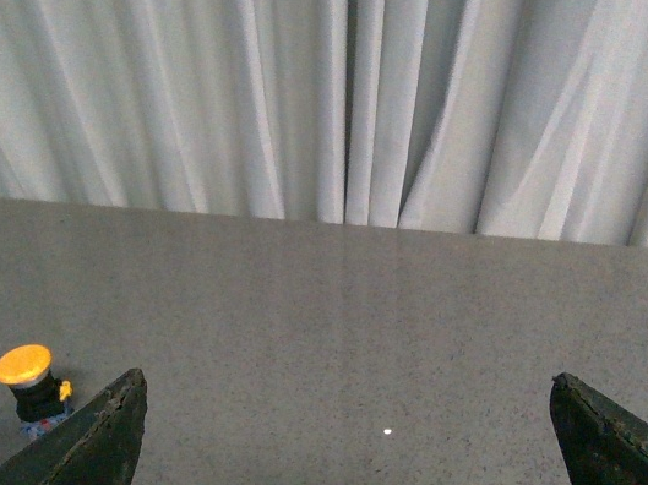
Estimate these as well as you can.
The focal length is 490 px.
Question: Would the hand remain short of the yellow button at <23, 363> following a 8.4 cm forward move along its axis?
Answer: Yes

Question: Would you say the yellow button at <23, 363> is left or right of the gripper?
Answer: Left

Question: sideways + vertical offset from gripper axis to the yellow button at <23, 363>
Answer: Left 21.0 cm and down 15.4 cm

